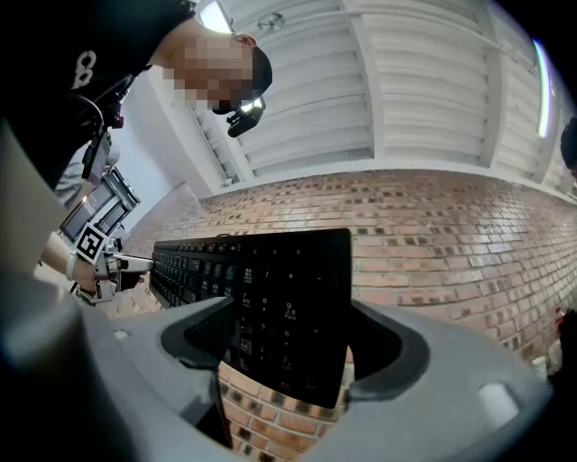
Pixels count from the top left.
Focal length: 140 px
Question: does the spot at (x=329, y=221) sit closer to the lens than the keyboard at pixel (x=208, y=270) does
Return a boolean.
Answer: false

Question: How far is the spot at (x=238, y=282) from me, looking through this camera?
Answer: 11.0 centimetres.

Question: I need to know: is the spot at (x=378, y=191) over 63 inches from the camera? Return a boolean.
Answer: false

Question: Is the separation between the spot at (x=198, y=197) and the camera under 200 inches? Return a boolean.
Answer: true

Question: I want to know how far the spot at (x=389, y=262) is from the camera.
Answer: That's 44.8 centimetres.

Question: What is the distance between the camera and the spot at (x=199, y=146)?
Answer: It's about 145.6 centimetres away.

